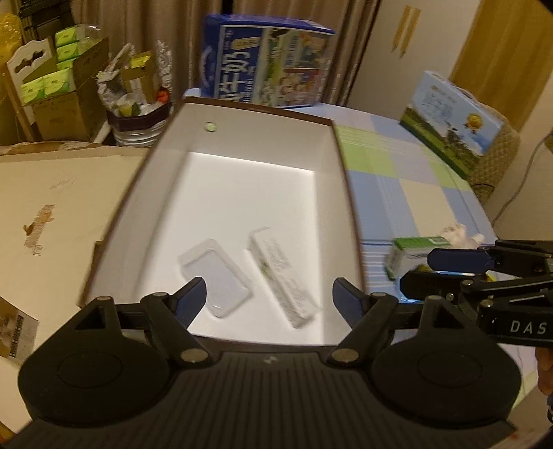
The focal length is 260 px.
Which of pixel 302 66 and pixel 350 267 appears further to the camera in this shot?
pixel 302 66

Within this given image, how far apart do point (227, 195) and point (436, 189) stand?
0.477 meters

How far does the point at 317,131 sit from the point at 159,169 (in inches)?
9.77

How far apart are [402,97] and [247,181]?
85.8 centimetres

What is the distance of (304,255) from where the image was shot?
35.5 centimetres

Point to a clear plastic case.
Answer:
(216, 276)

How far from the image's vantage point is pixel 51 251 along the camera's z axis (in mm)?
527

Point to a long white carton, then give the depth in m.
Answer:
(283, 276), 0.288 m

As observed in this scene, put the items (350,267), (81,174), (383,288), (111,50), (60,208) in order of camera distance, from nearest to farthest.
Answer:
(350,267) < (383,288) < (60,208) < (81,174) < (111,50)

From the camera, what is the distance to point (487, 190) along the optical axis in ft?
2.684

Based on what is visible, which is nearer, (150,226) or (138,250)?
(138,250)

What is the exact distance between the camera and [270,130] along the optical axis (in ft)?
1.312

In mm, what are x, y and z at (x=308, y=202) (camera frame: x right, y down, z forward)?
(61, -25, 417)

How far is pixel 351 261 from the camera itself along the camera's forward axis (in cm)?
24.6

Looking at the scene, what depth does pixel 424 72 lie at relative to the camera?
534 mm

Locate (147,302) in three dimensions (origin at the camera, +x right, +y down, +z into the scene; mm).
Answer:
(-48, 32, 87)

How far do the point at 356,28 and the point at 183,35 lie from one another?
0.978 m

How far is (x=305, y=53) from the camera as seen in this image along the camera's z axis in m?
0.479

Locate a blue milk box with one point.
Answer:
[270,59]

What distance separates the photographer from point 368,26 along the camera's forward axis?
3.421ft
